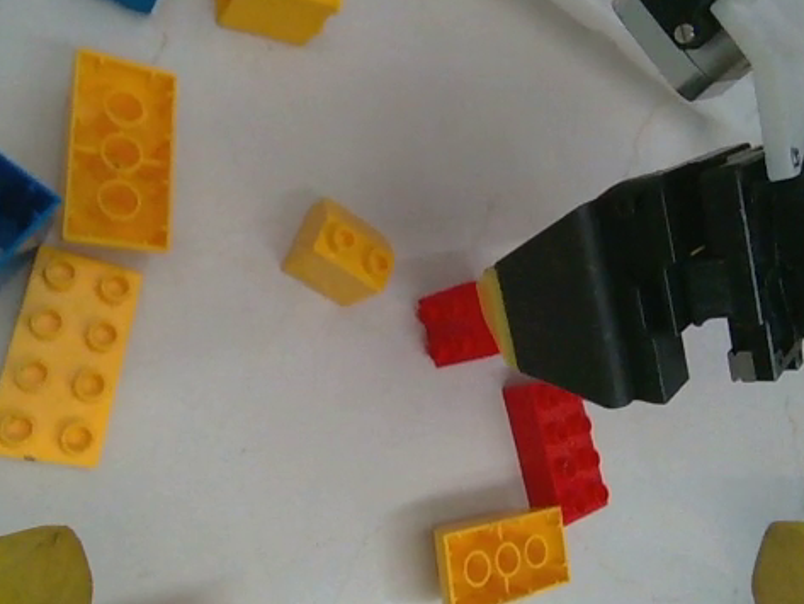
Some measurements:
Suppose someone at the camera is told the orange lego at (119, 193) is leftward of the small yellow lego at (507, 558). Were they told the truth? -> yes
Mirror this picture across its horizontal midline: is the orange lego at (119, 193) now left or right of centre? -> left
